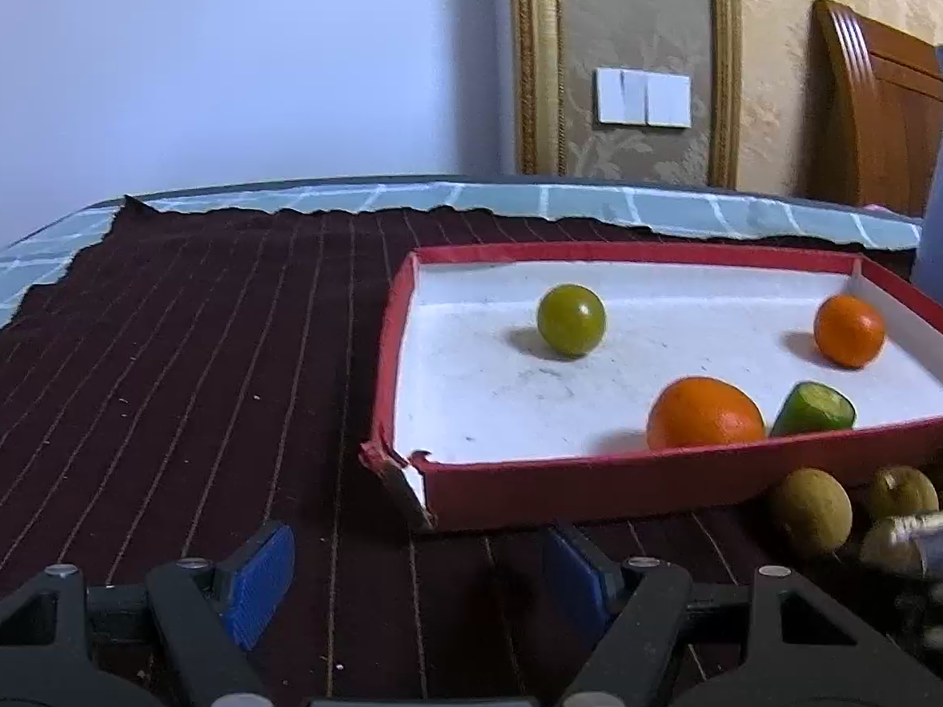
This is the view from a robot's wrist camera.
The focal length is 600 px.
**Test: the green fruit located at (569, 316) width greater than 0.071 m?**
No.

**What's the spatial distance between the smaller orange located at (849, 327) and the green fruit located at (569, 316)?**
0.151 m.

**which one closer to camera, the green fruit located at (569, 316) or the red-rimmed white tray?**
The red-rimmed white tray.

